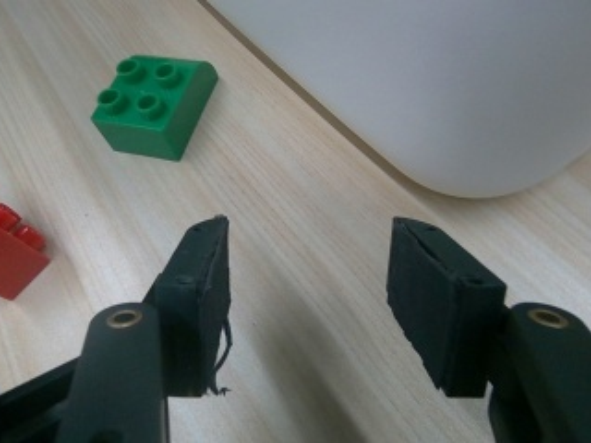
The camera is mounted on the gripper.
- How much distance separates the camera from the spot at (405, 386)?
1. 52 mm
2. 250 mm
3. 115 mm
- 3.
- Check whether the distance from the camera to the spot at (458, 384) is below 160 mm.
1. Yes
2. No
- 1.
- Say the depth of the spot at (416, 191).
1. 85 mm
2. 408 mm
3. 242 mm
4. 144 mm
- 4.
